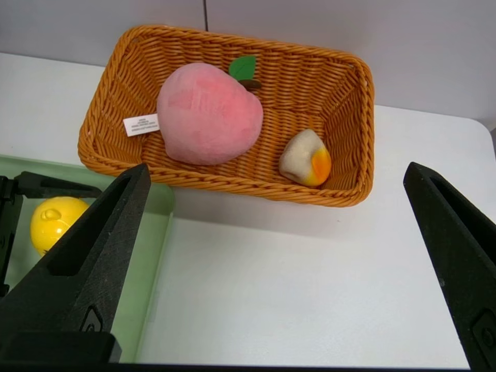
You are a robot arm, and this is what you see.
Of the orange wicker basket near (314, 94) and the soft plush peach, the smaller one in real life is the soft plush peach.
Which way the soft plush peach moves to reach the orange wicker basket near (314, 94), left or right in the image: right.
